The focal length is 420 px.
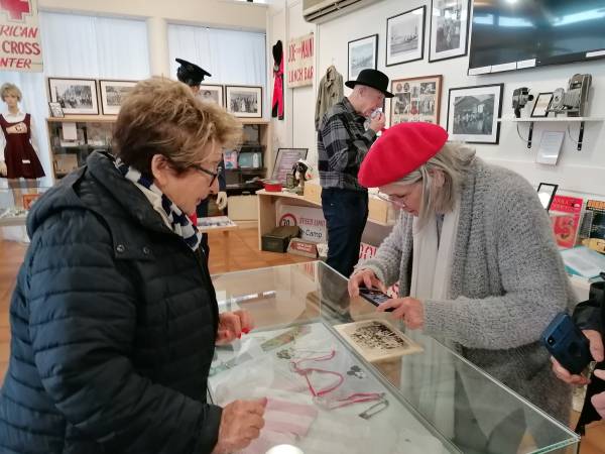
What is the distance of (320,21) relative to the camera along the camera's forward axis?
505 centimetres

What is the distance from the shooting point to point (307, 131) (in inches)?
229

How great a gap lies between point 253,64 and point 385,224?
4.22 m

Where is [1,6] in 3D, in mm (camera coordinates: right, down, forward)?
(-3280, -2401, 4617)

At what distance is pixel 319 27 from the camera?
516 cm

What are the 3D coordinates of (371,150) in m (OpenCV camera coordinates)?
(0.21, -0.23, 1.29)

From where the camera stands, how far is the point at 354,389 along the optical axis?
4.35 feet

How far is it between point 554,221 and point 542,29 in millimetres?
1153

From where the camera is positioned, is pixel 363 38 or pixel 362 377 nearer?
pixel 362 377

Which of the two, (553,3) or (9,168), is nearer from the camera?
(553,3)

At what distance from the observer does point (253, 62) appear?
263 inches

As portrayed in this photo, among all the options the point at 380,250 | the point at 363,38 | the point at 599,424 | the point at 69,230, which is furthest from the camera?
the point at 363,38

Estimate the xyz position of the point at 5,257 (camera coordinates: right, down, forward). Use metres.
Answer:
(-3.45, 0.36, 4.93)

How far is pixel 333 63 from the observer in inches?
198

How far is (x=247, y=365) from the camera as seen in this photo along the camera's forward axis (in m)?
1.46

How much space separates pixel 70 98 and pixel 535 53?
5.51 m

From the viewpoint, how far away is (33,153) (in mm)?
5324

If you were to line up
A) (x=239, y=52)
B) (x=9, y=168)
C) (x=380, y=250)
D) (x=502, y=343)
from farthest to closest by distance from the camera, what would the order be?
(x=239, y=52)
(x=9, y=168)
(x=380, y=250)
(x=502, y=343)

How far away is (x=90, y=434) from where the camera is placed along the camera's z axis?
0.72m

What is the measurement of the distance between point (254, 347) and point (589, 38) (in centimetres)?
238

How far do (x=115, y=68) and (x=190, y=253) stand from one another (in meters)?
6.03

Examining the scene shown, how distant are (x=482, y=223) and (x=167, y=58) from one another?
19.3ft
